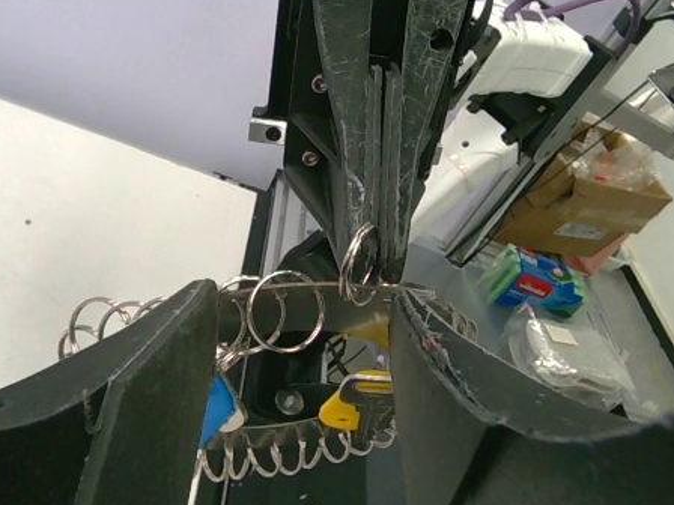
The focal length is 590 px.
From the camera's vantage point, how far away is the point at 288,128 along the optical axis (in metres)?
0.23

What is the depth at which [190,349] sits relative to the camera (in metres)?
0.12

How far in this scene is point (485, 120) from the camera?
552 millimetres

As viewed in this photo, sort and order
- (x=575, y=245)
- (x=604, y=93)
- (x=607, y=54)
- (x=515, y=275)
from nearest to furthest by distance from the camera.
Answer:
(x=607, y=54) < (x=604, y=93) < (x=515, y=275) < (x=575, y=245)

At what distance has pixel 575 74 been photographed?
0.49 metres

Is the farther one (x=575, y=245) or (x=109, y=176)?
(x=575, y=245)

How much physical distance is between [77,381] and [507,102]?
0.51 m

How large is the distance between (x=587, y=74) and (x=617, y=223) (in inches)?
25.48

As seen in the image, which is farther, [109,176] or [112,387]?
[109,176]

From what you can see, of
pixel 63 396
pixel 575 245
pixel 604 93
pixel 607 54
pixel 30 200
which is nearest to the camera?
pixel 63 396

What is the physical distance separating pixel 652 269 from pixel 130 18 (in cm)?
275.3

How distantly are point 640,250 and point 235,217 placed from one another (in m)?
2.67

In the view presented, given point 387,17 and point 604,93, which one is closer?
point 387,17

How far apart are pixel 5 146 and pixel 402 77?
64.7 cm

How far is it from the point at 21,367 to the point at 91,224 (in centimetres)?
19.7

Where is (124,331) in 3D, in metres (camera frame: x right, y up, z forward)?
(-0.038, -0.014, 0.106)

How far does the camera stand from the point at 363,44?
189mm

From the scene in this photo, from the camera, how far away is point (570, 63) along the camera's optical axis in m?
0.48

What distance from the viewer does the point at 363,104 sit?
0.19 metres

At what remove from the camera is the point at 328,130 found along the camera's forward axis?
0.21 metres

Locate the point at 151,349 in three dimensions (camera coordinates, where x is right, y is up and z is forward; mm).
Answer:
(-31, -16, 98)

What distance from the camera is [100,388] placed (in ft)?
0.26

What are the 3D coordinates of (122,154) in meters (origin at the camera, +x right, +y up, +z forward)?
(-0.282, 0.130, 0.765)
